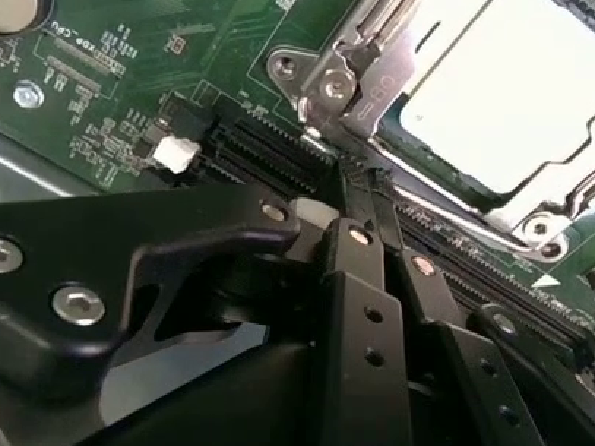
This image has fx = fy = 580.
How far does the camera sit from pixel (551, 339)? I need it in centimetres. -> I'd say 18.5 centimetres.
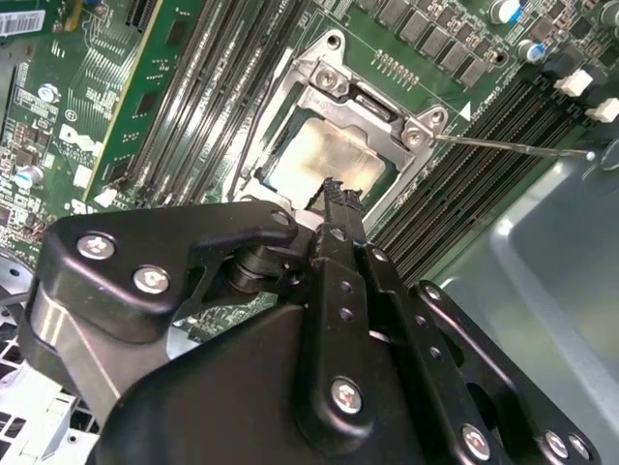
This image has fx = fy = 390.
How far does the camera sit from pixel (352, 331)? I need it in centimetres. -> I'd say 7.9 centimetres.
